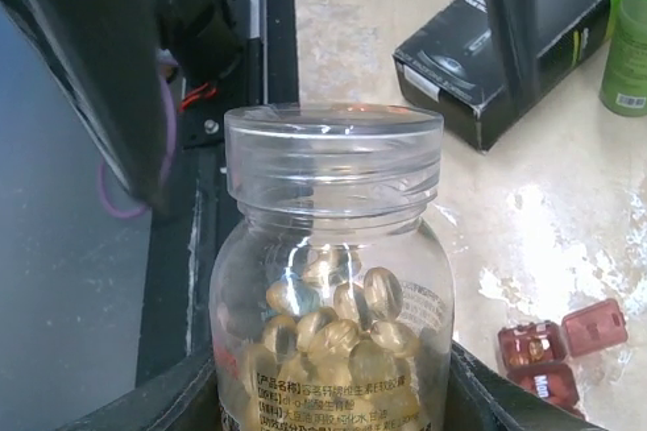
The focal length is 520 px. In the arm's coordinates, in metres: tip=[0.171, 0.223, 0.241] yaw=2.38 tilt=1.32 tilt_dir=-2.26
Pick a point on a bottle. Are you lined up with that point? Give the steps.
Bottle: at (331, 293)
Spot straight below the gripper: (334, 340)
Error right in the picture: about 0.016 m
Error up in the picture: about -0.010 m (measured parallel to the ground, though from here the point appears above the landing spot)
Picture right, in the arm's axes = (cos(yaw), sin(yaw)) = (cos(2.38), sin(2.38)) = (-0.724, 0.690)
Picture up, in the arm's axes = (-sin(yaw), cos(yaw)) = (-0.690, -0.724)
Move = error right * picture right + error up * picture up = 0.016 * (-0.724, 0.690) + (-0.010) * (-0.690, -0.724) = (-0.005, 0.018) m
New position = tip + move = (0.171, 0.223) + (-0.005, 0.018) = (0.166, 0.241) m
Distance to move = sqrt((-0.005)^2 + 0.018^2) = 0.019 m
Lined up (within 0.02 m)? 0.019 < 0.02, so yes
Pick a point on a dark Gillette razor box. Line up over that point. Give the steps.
Dark Gillette razor box: at (448, 62)
Spot straight below the gripper: (334, 340)
Error right in the picture: about 0.043 m
Error up in the picture: about 0.273 m
Picture right, in the arm's axes = (cos(yaw), sin(yaw)) = (cos(2.38), sin(2.38)) = (-0.724, 0.690)
Picture up, in the arm's axes = (-sin(yaw), cos(yaw)) = (-0.690, -0.724)
Move = error right * picture right + error up * picture up = 0.043 * (-0.724, 0.690) + 0.273 * (-0.690, -0.724) = (-0.220, -0.168) m
New position = tip + move = (0.171, 0.223) + (-0.220, -0.168) = (-0.049, 0.055) m
Distance to move = sqrt((-0.220)^2 + (-0.168)^2) = 0.277 m
Already lined up (within 0.02 m)? 0.277 >= 0.02, so no
